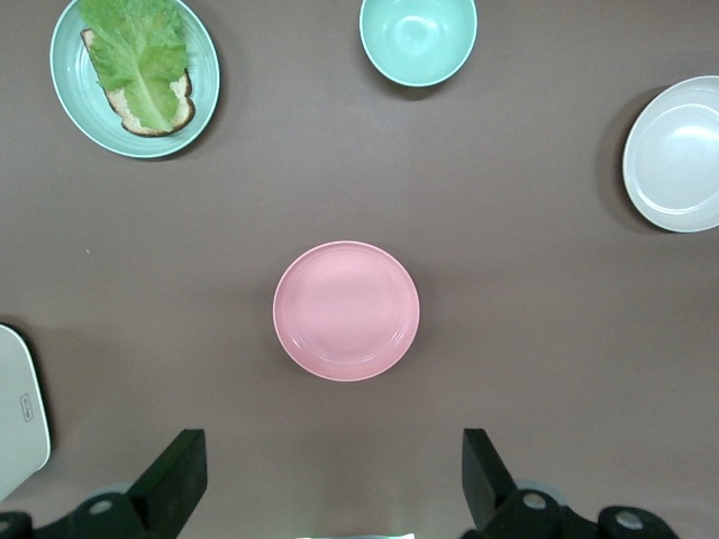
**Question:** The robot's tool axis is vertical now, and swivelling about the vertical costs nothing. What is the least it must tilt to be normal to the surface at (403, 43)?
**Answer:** 4°.

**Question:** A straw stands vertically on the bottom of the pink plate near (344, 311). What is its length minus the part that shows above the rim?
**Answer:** 2.0 cm.

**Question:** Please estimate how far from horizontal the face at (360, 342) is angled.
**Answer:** 5°.

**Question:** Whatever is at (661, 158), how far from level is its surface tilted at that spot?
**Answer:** 1°.

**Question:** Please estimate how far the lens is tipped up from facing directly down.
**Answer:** 11°.

